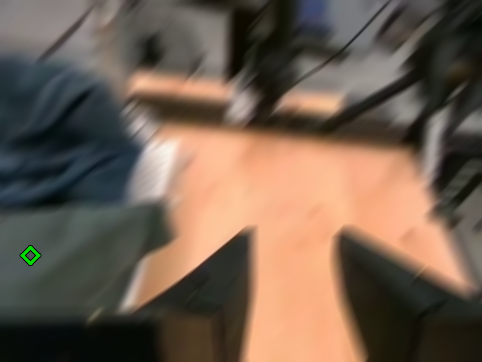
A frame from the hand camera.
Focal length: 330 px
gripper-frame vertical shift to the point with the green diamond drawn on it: 7.5 cm down.
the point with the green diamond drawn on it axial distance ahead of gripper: 10.7 cm.
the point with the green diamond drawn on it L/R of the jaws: Left.
